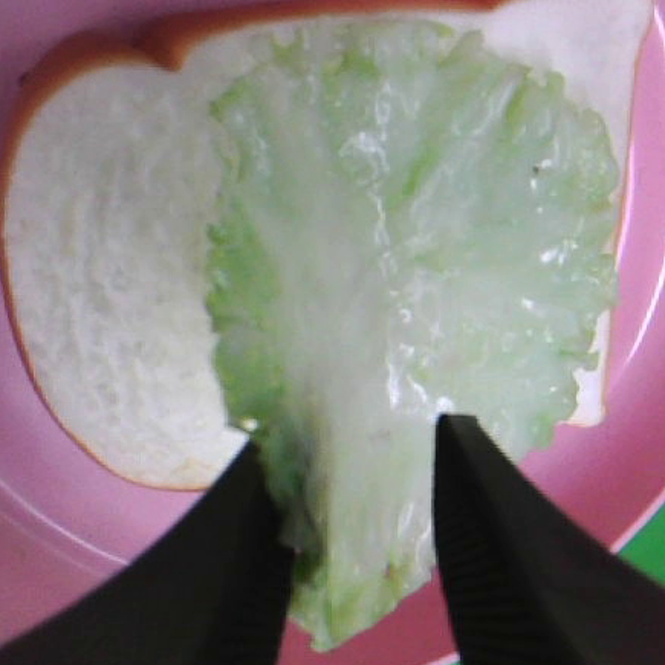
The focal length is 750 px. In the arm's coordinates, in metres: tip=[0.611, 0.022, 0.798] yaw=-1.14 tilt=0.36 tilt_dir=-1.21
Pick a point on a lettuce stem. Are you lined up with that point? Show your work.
Lettuce stem: at (350, 505)
Going straight down, the gripper lands at: (362, 470)
Offset right in the picture ≈ -0.007 m
Offset up in the picture ≈ 0.006 m (measured parallel to the ground, though from here the point appears below the landing spot)
Picture right, in the arm's axes = (cos(yaw), sin(yaw)) = (cos(-1.14), sin(-1.14)) = (0.418, -0.909)
Picture up, in the arm's axes = (-sin(yaw), cos(yaw)) = (0.909, 0.418)
Move = offset right · picture right + offset up · picture up = -0.007 · (0.418, -0.909) + 0.006 · (0.909, 0.418) = (0.003, 0.009) m
Target = tip + move = (0.611, 0.022) + (0.003, 0.009) = (0.614, 0.031) m
Length of the move = √(0.003² + 0.009²) = 0.009 m
Lined up (within 0.02 m)? 0.009 < 0.02, so yes
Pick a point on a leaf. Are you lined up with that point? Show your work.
Leaf: at (410, 245)
Going straight down, the gripper lands at: (362, 470)
Offset right in the picture ≈ 0.010 m
Offset up in the picture ≈ 0.035 m
Picture right, in the arm's axes = (cos(yaw), sin(yaw)) = (cos(-1.14), sin(-1.14)) = (0.418, -0.909)
Picture up, in the arm's axes = (-sin(yaw), cos(yaw)) = (0.909, 0.418)
Move = offset right · picture right + offset up · picture up = 0.010 · (0.418, -0.909) + 0.035 · (0.909, 0.418) = (0.036, 0.006) m
Target = tip + move = (0.611, 0.022) + (0.036, 0.006) = (0.647, 0.028) m
Length of the move = √(0.036² + 0.006²) = 0.036 m
Lined up (within 0.02 m)? 0.036 ≥ 0.02, so no
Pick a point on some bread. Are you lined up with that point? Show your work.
Bread: at (90, 323)
Going straight down, the gripper lands at: (362, 470)
Offset right in the picture ≈ -0.038 m
Offset up in the picture ≈ 0.013 m
Picture right, in the arm's axes = (cos(yaw), sin(yaw)) = (cos(-1.14), sin(-1.14)) = (0.418, -0.909)
Picture up, in the arm's axes = (-sin(yaw), cos(yaw)) = (0.909, 0.418)
Move = offset right · picture right + offset up · picture up = -0.038 · (0.418, -0.909) + 0.013 · (0.909, 0.418) = (-0.004, 0.040) m
Target = tip + move = (0.611, 0.022) + (-0.004, 0.040) = (0.607, 0.062) m
Length of the move = √((-0.004)² + 0.040²) = 0.040 m
Lined up (within 0.02 m)? 0.040 ≥ 0.02, so no
